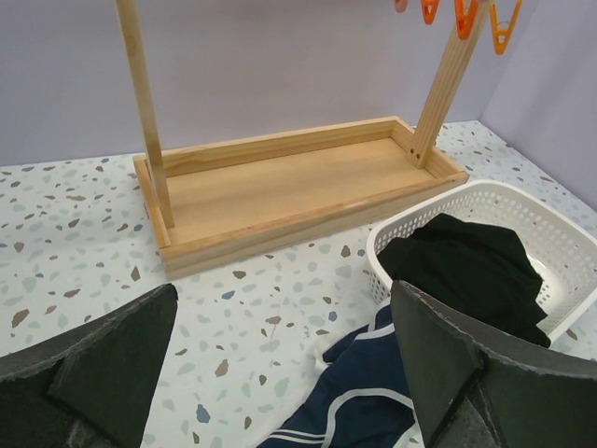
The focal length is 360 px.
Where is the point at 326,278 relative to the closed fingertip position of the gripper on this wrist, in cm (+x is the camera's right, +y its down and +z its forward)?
(4.1, 5.2, 39.2)

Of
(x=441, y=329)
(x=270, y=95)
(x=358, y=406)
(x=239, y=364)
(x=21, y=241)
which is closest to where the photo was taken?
(x=441, y=329)

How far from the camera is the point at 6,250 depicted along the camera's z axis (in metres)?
0.50

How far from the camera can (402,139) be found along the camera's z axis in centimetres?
81.0

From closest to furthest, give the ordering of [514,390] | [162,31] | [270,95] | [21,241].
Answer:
[514,390]
[21,241]
[162,31]
[270,95]

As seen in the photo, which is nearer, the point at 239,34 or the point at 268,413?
the point at 268,413

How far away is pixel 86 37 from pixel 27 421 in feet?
2.10

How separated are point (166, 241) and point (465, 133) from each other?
2.581 ft

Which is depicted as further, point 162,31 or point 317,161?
point 317,161

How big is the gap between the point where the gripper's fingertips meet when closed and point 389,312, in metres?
0.31

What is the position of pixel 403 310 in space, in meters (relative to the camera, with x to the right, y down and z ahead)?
(0.035, 0.030, 0.130)

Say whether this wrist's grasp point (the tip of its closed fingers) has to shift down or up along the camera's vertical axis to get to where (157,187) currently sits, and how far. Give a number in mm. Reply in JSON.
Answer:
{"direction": "up", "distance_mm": 80}

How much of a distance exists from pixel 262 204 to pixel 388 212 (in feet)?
0.72

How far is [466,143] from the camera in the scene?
89.0 cm

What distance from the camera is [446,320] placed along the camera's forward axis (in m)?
0.10

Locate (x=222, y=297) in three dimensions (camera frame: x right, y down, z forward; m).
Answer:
(-0.112, 0.096, 0.495)

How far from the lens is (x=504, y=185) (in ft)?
2.03

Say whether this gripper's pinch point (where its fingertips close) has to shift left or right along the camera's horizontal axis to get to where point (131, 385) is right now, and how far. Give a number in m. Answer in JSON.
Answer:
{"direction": "left", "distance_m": 0.042}

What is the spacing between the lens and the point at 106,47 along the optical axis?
562 millimetres

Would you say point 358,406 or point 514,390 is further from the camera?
point 358,406

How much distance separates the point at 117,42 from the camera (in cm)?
56.3

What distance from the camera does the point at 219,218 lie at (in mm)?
590

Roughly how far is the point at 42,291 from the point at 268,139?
43.5 centimetres

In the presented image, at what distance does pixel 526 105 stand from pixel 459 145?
0.596 ft

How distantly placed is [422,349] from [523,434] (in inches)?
1.88

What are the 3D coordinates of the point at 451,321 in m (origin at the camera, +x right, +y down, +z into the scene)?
(0.040, 0.025, 0.098)

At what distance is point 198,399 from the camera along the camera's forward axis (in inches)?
15.64
